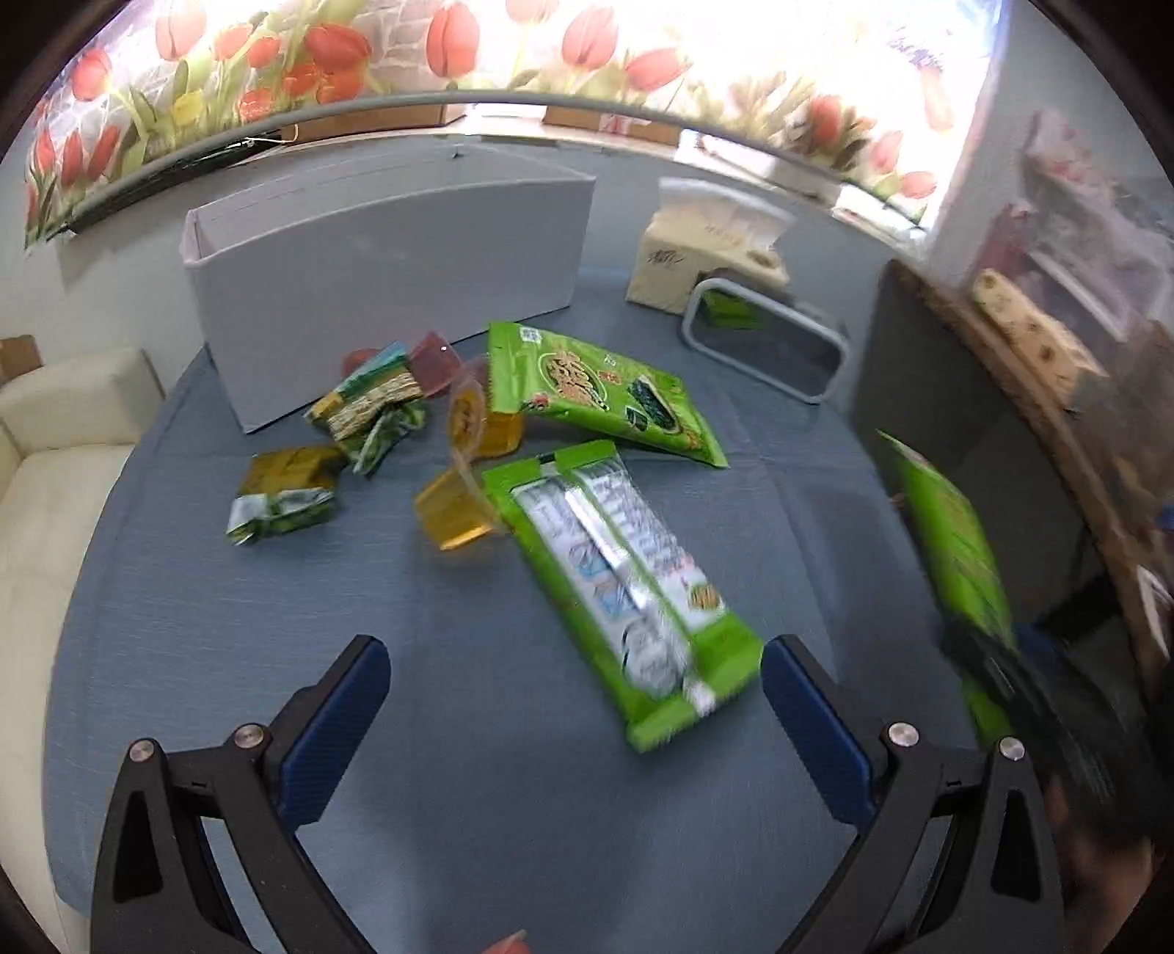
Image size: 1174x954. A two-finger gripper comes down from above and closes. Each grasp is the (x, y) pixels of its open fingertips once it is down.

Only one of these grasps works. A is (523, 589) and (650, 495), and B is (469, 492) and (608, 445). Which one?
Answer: A

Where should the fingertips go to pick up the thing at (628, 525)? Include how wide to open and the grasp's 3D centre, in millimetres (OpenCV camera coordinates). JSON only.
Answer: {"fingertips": [[523, 594], [672, 528]], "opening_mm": 87, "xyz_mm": [12, 25, 216]}

